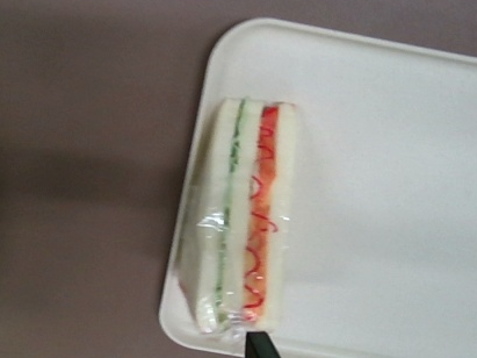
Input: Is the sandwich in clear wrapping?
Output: Yes, the sandwich is in clear plastic wrapping.
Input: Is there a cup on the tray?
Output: No, there's no cup.
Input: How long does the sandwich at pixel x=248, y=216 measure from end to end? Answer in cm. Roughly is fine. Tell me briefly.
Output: It's 15 cm long.
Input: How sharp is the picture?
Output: The picture is a little soft and grainy, without much fine detail.
